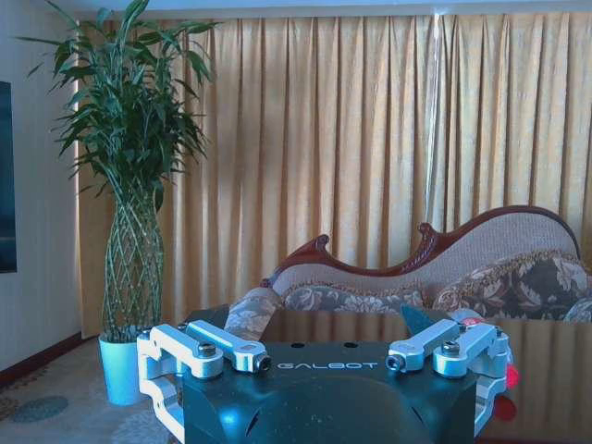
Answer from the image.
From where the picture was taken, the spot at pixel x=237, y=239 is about 2.64 m away.
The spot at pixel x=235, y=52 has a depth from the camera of 2.54 m.
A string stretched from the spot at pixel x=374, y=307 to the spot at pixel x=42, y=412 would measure 1.75 m.
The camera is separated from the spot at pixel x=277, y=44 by 2.52 m.
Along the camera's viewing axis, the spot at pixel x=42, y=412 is 1.83 m out.
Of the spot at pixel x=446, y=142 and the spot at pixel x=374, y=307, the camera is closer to the spot at pixel x=374, y=307.
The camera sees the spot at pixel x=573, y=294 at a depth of 1.63 m.
